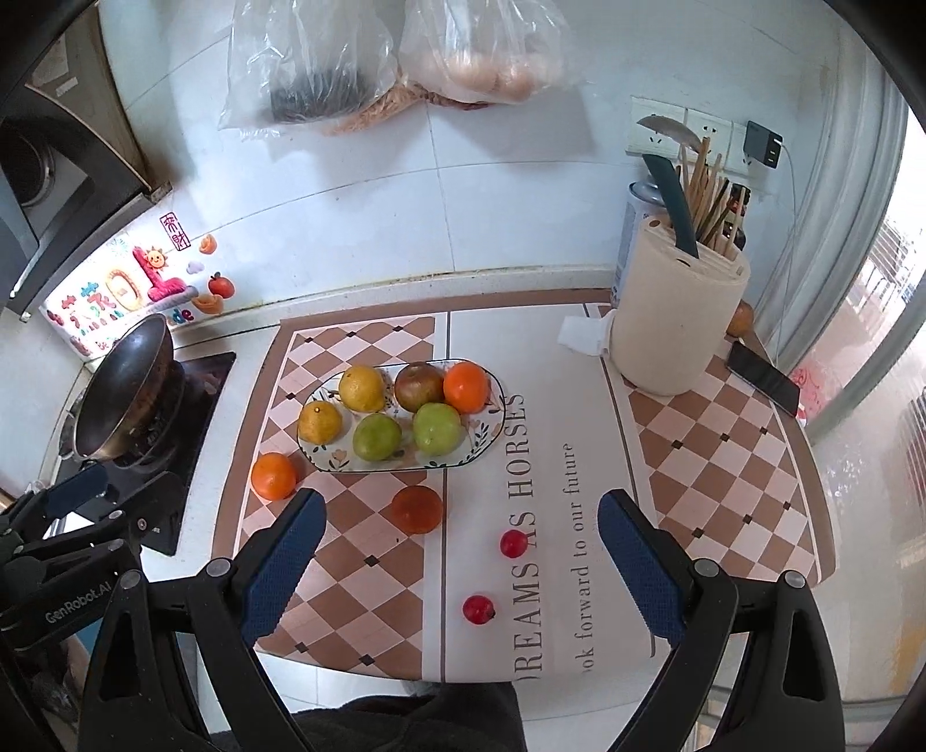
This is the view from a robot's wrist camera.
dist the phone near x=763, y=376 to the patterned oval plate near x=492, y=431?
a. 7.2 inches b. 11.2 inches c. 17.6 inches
c
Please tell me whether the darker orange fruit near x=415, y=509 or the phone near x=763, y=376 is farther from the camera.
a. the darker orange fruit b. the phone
b
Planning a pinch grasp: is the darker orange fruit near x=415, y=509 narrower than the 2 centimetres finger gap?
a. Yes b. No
b
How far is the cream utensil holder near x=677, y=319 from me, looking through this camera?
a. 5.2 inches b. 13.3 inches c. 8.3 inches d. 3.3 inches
b
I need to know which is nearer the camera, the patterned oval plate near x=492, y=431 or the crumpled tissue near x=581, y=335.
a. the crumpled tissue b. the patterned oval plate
b
